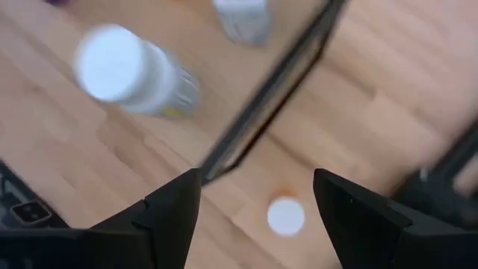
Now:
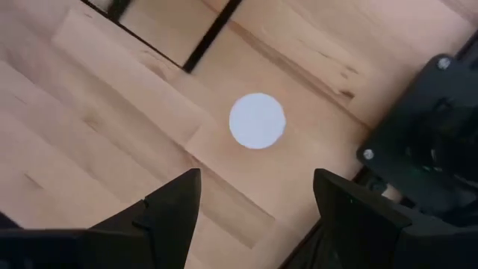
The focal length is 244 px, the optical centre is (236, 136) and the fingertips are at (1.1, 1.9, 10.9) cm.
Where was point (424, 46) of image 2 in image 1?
[411, 154]
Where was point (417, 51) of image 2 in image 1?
[406, 156]
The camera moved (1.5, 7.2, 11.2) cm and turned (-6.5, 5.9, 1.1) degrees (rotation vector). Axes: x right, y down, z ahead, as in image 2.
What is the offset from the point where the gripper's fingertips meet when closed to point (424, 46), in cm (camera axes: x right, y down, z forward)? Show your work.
Match in image 1: (411, 154)
Lens distortion: small
With the camera's turn undone = (411, 154) rotated by (6.5, -5.9, -1.1) degrees = (375, 123)
Shift in y = 123 − 46 = 77 px
Pixels from centre = 123 − 136 = -13 px
Depth = (focal length × move down − pixels from centre × move ahead) / shift = (244 × 7.2 − (-13) × 11.2) / 77 = (1756.8 − (-145.6)) / 77 = 1902.4 / 77 = 24.7 cm
Right of the camera ≈ 19.4 cm
Down from the camera ≈ -9.3 cm
Offset = (right, down, depth) − fingertips = (19.4, -9.3, 24.7) − (1.1, 1.9, 10.9) = (18.3, -11.2, 13.8) cm
Between the fingers? no
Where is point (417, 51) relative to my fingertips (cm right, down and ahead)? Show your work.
Match in image 1: (406, 156)
Lens distortion: small
With the camera's turn undone = (406, 156) rotated by (6.5, -5.9, -1.1) degrees = (371, 125)
Shift in y = 125 − 51 = 74 px
Pixels from centre = 125 − 136 = -11 px
Depth = (focal length × move down − pixels from centre × move ahead) / shift = (244 × 7.2 − (-11) × 11.2) / 74 = (1756.8 − (-123.2)) / 74 = 1880 / 74 = 25.4 cm
Right of the camera ≈ 19.2 cm
Down from the camera ≈ -9.0 cm
Offset = (right, down, depth) − fingertips = (19.2, -9.0, 25.4) − (1.1, 1.9, 10.9) = (18.1, -10.9, 14.5) cm
Between the fingers? no
